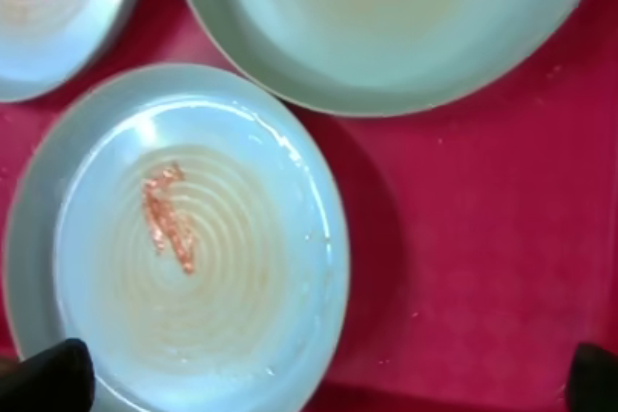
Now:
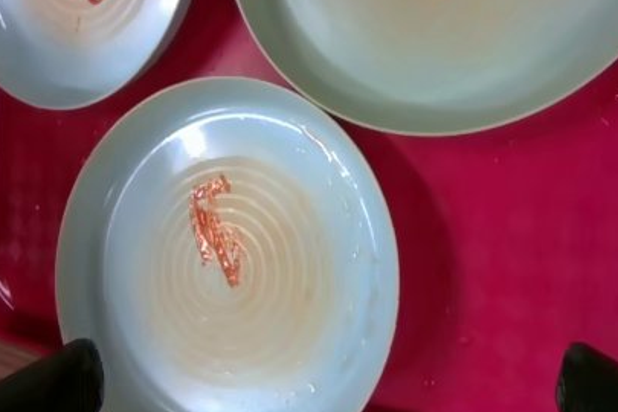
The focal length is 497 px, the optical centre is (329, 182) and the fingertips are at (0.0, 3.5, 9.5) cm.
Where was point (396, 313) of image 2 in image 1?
[347, 291]
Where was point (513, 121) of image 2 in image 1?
[455, 100]
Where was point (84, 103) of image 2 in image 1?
[30, 94]
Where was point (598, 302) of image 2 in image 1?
[539, 273]
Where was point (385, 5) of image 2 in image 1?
out of view
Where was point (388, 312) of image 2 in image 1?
[340, 290]
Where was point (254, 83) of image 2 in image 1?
[203, 70]
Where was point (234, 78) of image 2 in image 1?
[183, 65]
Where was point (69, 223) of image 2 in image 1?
[18, 219]
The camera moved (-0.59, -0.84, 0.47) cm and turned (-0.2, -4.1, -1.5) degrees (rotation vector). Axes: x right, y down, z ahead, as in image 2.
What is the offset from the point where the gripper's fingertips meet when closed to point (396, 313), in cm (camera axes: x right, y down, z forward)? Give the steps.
Same point in image 1: (347, 291)
Lens distortion: small
Without the rotation = (347, 291) rotated by (0.2, 4.1, 1.5) degrees = (380, 291)
Shift in y = 291 − 313 = -22 px
Pixels from centre = 291 − 182 = 109 px
Depth = (focal length × move down − pixels from centre × move ahead) / shift = (497 × (-0.84) − 109 × 0.47) / (-22) = (-417.48 − 51.23) / (-22) = -468.71 / (-22) = 21.3 cm
Right of the camera = (x − centre x) × depth / focal length = (396 − 329) × 21.3 / 497 = 2.9 cm
Down from the camera = (y − centre y) × depth / focal length = (313 − 182) × 21.3 / 497 = 5.6 cm
From the fingertips = (right, down, depth) − fingertips = (2.9, 5.6, 21.3) − (0.0, 3.5, 9.5) = (2.9, 2.1, 11.8) cm
Would the fingertips close on that exact spot? no
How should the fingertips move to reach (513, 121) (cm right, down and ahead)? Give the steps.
Same point in image 1: (455, 100)
Lens distortion: small
Without the rotation = (455, 100) rotated by (0.2, 4.1, 1.5) degrees = (496, 100)
Shift in y = 100 − 121 = -21 px
Pixels from centre = 100 − 182 = -82 px
Depth = (focal length × move down − pixels from centre × move ahead) / shift = (497 × (-0.84) − (-82) × 0.47) / (-21) = (-417.48 − (-38.54)) / (-21) = -378.94 / (-21) = 18.0 cm
Right of the camera = (x − centre x) × depth / focal length = (513 − 329) × 18.0 / 497 = 6.7 cm
Down from the camera = (y − centre y) × depth / focal length = (121 − 182) × 18.0 / 497 = -2.2 cm
From the fingertips = (right, down, depth) − fingertips = (6.7, -2.2, 18.0) − (0.0, 3.5, 9.5) = (6.7, -5.7, 8.5) cm
Would the fingertips close on that exact spot? no
